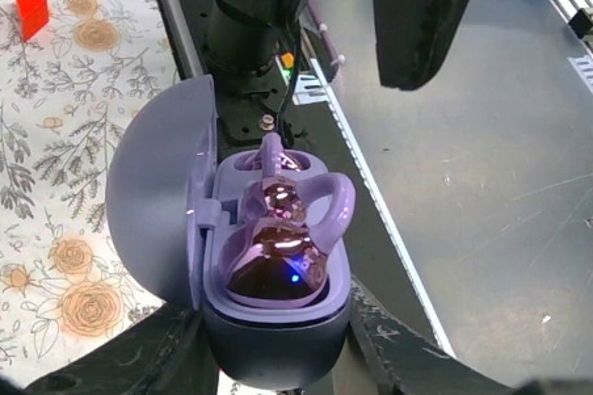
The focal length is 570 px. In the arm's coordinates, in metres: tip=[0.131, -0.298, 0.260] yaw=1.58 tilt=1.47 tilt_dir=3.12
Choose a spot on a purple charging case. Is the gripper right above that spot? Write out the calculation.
Purple charging case: pixel (175, 190)
Where the gripper would land: (275, 281)
Offset right in the picture ≈ -0.029 m
Offset up in the picture ≈ -0.008 m, ignoring height (the point only appears above the landing spot because of the viewpoint)
Picture right, in the arm's axes = (cos(yaw), sin(yaw)) = (cos(1.58), sin(1.58)) = (-0.009, 1.000)
Picture up, in the arm's axes = (-sin(yaw), cos(yaw)) = (-1.000, -0.009)
Move = offset right × picture right + offset up × picture up = -0.029 × (-0.009, 1.000) + (-0.008) × (-1.000, -0.009) = (0.008, -0.029) m
Target = tip + move = (0.131, -0.298) + (0.008, -0.029) = (0.139, -0.327) m
Distance to move = √(0.008² + (-0.029)²) = 0.030 m
Lined up (within 0.02 m)? 0.030 ≥ 0.02, so no
